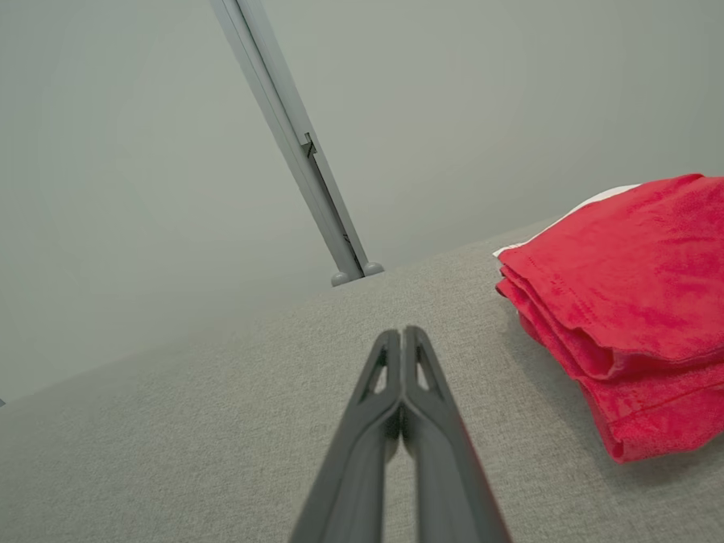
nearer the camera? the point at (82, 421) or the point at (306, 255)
the point at (82, 421)
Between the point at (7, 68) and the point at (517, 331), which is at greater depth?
the point at (7, 68)
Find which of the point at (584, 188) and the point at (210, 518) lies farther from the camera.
the point at (584, 188)
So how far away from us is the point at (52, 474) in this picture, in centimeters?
33.1 cm
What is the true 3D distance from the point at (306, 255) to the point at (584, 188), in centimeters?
55.0 cm
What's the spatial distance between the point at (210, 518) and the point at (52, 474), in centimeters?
20.1 cm
